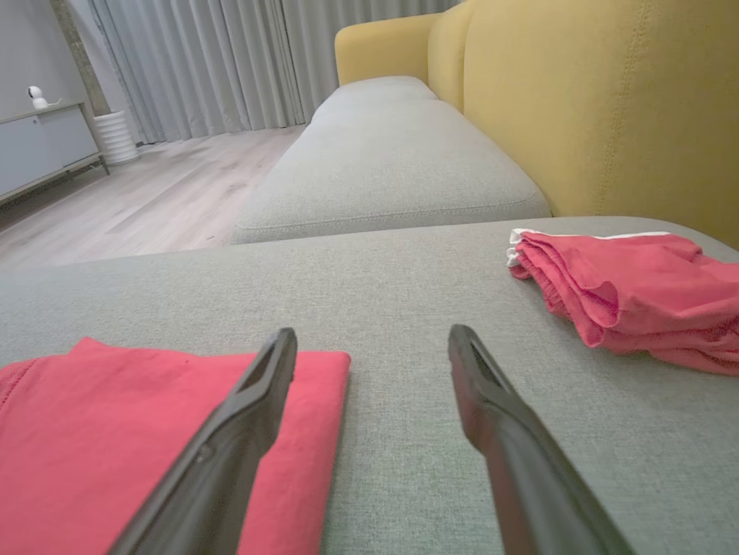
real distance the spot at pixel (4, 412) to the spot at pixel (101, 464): 83 mm.
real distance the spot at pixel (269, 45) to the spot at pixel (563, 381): 3846 mm.
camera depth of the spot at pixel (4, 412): 205 mm.
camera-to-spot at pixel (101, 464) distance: 179 mm.
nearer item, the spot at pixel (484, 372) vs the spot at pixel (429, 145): The spot at pixel (484, 372).
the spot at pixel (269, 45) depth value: 3341 mm.
